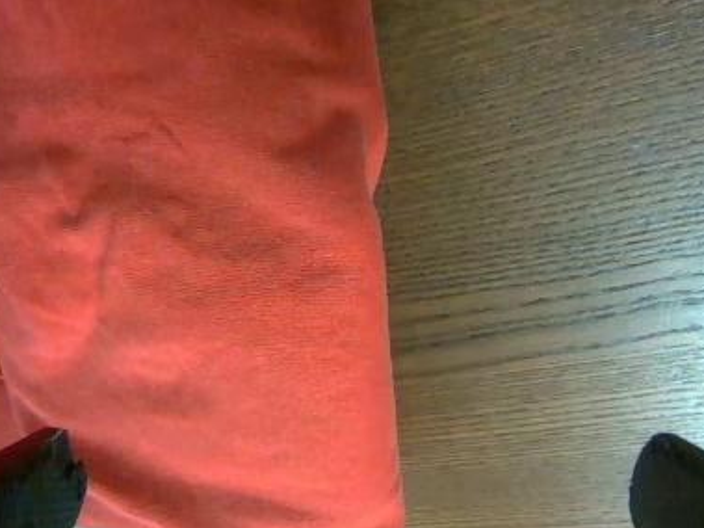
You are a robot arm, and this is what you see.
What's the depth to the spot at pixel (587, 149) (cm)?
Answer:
I'd estimate 16.1 cm.
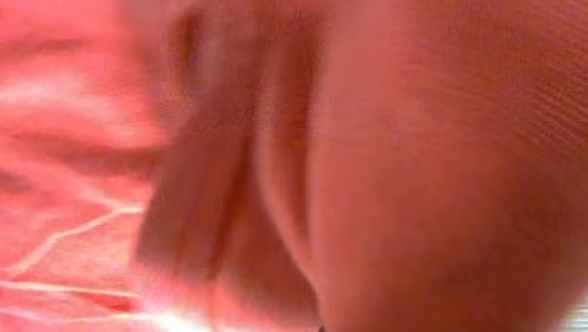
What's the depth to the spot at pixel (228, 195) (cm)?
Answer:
I'd estimate 15.4 cm.
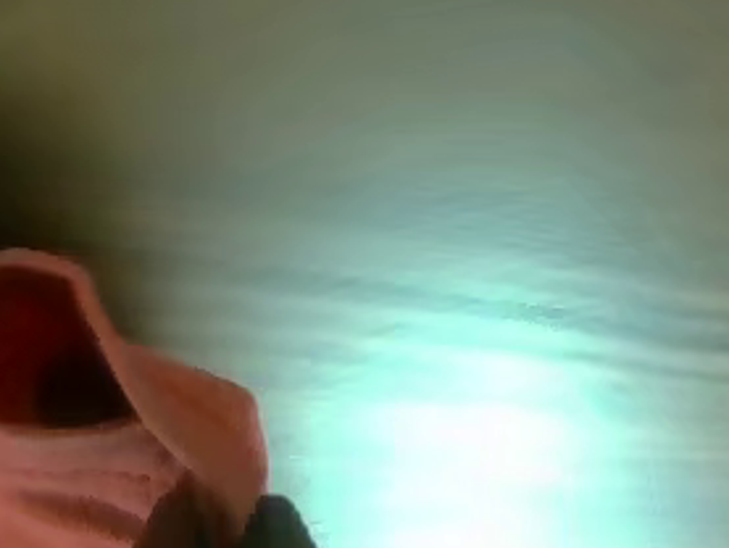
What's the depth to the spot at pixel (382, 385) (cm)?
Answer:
I'd estimate 24.4 cm.
